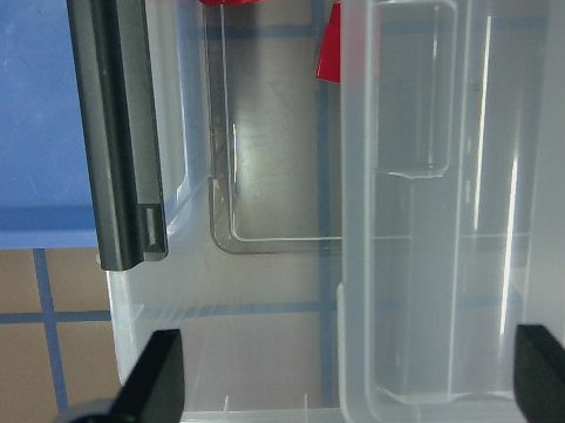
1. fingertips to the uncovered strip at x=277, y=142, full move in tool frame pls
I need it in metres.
0.035 left, then 0.028 up, then 0.277 forward
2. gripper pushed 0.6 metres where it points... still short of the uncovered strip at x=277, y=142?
no
